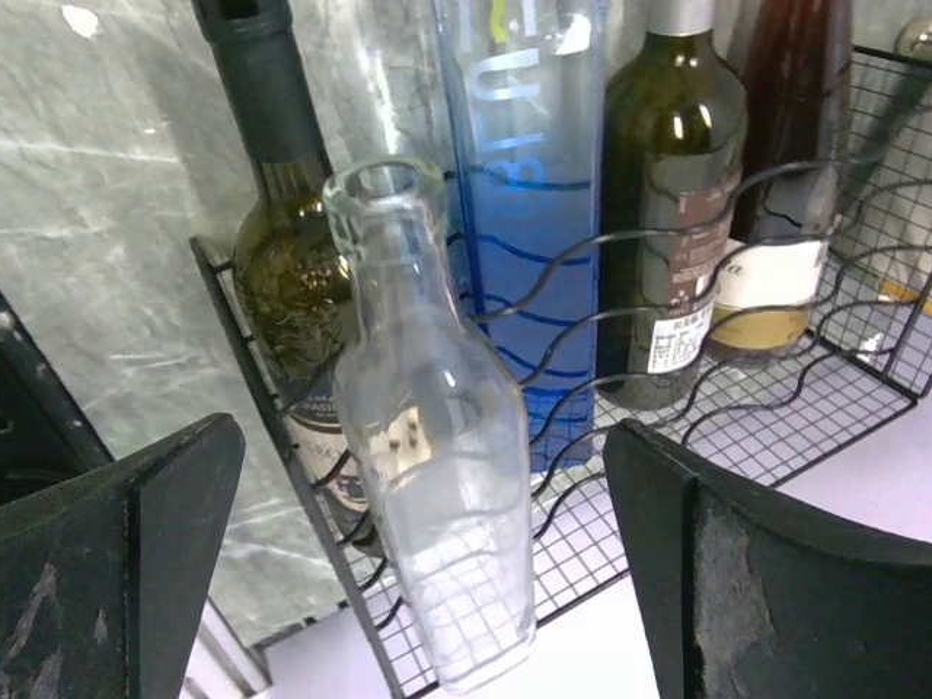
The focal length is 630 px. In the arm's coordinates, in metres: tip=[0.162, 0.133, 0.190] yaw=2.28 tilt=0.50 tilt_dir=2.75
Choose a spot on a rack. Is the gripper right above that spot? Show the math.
Rack: pixel (823, 393)
Going straight down, the gripper lands at: (362, 332)
Gap right in the image ≈ 0.354 m
Gap up in the image ≈ -0.201 m
Image right, in the arm's axes = (cos(yaw), sin(yaw)) = (cos(2.28), sin(2.28)) = (-0.651, 0.759)
Image up, in the arm's axes = (-sin(yaw), cos(yaw)) = (-0.759, -0.651)
Move = gap right · image right + gap up · image up = 0.354 · (-0.651, 0.759) + (-0.201) · (-0.759, -0.651) = (-0.078, 0.400) m
Goal = tip + move = (0.162, 0.133) + (-0.078, 0.400) = (0.084, 0.533) m
Distance to move = √((-0.078)² + 0.400²) = 0.408 m
Lined up (within 0.02 m)? 0.408 ≥ 0.02, so no
